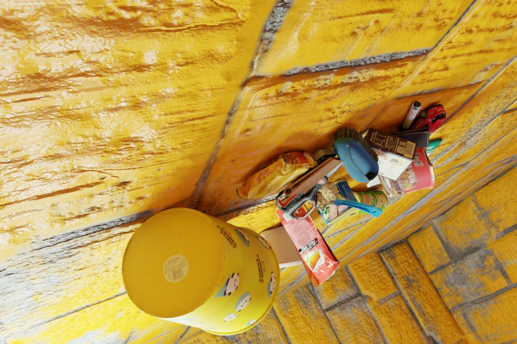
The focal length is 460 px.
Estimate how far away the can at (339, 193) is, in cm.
118.0
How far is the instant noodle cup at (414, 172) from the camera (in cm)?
111.3
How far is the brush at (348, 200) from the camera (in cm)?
108.8
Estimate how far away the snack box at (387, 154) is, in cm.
96.5
